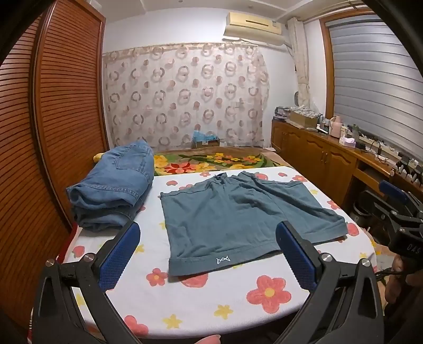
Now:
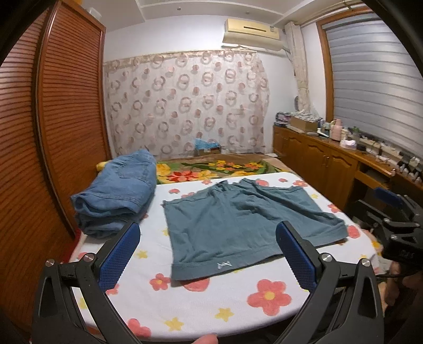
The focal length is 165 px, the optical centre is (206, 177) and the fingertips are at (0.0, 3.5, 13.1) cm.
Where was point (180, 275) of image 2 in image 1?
[177, 271]
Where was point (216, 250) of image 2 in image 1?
[215, 245]
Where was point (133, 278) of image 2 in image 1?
[130, 273]
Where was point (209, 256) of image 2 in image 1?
[208, 250]
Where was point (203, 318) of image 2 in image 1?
[202, 315]
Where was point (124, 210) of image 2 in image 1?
[120, 202]
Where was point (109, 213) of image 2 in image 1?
[105, 205]
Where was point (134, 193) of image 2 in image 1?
[131, 184]
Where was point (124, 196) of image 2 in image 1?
[121, 188]
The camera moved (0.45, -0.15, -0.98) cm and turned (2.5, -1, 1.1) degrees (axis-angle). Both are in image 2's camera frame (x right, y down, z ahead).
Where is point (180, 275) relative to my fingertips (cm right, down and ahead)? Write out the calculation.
Same point in image 1: (177, 271)
Lens distortion: too large to triangulate
Estimated depth ≈ 22.5 cm
Right of the camera ≈ -4.2 cm
Down from the camera ≈ 15.6 cm
From the fingertips = (right, down, depth) - fingertips = (-4.2, 15.6, 22.5) - (0.0, 3.5, 13.1) = (-4.2, 12.1, 9.4) cm
Is that point where the fingertips would close? no
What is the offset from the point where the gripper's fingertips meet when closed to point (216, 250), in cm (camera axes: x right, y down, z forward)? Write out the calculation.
Same point in image 1: (215, 245)
Lens distortion: small
With the camera's turn undone = (215, 245) rotated by (-2.5, 1, -1.1) degrees = (219, 253)
Disparity in x = 219 - 216 = 3 px, too small to triangulate
Estimated depth ≈ 27.6 cm
Right of the camera ≈ 1.7 cm
Down from the camera ≈ 13.2 cm
From the fingertips = (right, down, depth) - fingertips = (1.7, 13.2, 27.6) - (0.0, 3.5, 13.1) = (1.7, 9.7, 14.5) cm
Is that point where the fingertips would close? no
